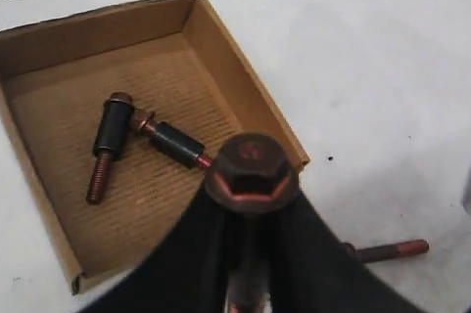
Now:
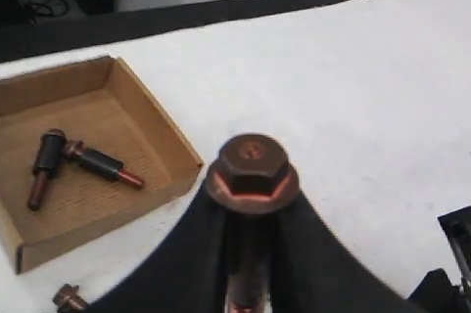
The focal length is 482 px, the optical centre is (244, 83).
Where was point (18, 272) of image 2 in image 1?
[75, 292]
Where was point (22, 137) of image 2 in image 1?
[79, 98]
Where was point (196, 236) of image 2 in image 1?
on the gripper
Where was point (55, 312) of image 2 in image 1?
out of view
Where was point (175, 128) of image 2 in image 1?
[274, 107]
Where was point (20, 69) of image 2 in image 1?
[78, 1]
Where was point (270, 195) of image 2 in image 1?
moved
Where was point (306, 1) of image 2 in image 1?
out of view
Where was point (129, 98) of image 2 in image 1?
[213, 53]
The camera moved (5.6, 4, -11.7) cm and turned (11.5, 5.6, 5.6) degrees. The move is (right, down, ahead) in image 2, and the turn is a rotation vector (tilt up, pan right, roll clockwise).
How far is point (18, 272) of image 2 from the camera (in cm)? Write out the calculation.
Match in image 1: (75, 292)
Lens distortion: small
Without the rotation = (75, 292) rotated by (-11.5, -5.6, -5.6) degrees = (25, 454)
Parallax in y = 454 - 272 = 182 px
Pixels from centre = 454 - 83 = 371 px
Depth = (focal length * move down - pixels from centre * move ahead) / parallax = (482 * 4 - 371 * (-11.7)) / 182 = (1928 - (-4340.7)) / 182 = 6268.7 / 182 = 34.4 cm
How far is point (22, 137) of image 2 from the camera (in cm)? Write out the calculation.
Match in image 1: (79, 98)
Lens distortion: small
Without the rotation = (79, 98) rotated by (-11.5, -5.6, -5.6) degrees = (26, 219)
Parallax in y = 219 - 137 = 82 px
Pixels from centre = 219 - 83 = 136 px
Depth = (focal length * move down - pixels from centre * move ahead) / parallax = (482 * 4 - 136 * (-11.7)) / 82 = (1928 - (-1591.2)) / 82 = 3519.2 / 82 = 42.9 cm
